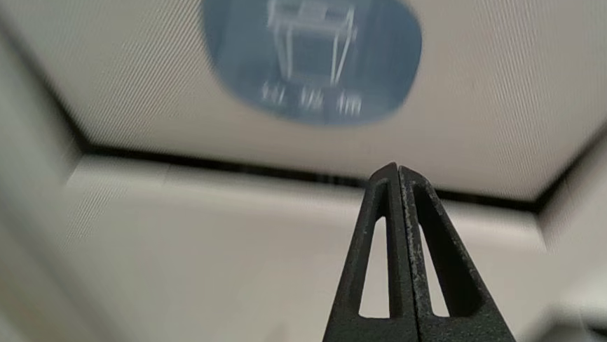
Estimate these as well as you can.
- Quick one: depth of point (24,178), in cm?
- 28.0 cm
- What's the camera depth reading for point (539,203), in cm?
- 27.1 cm
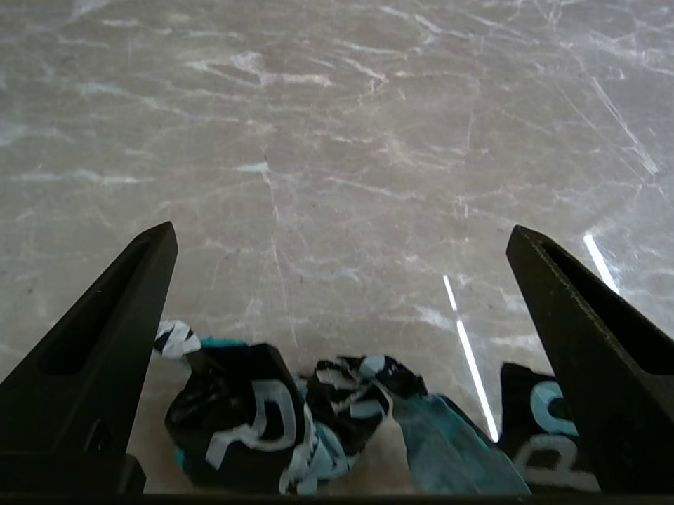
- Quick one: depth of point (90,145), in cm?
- 21.6 cm
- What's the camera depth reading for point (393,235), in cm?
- 23.8 cm
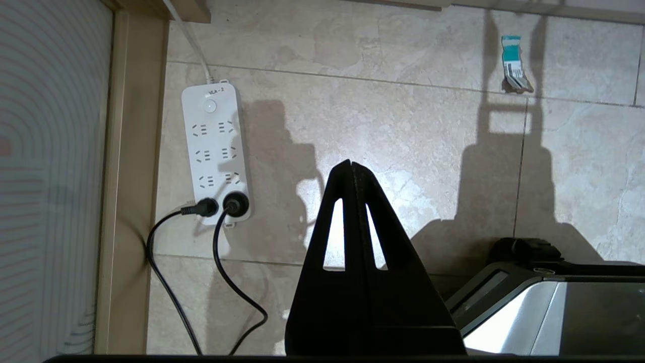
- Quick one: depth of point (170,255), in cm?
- 57.9 cm
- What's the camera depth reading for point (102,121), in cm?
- 44.2 cm
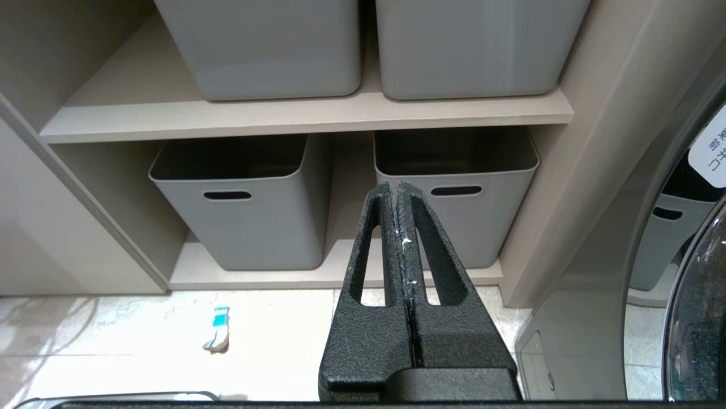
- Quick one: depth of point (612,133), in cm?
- 42.3 cm
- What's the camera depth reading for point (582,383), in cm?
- 46.1 cm
